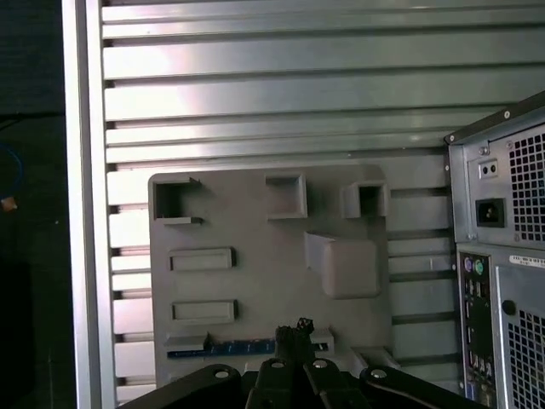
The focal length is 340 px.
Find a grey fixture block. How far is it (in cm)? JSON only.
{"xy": [345, 262], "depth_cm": 17.0}
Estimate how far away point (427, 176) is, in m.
0.320
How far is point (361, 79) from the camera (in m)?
0.320
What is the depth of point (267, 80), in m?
0.319
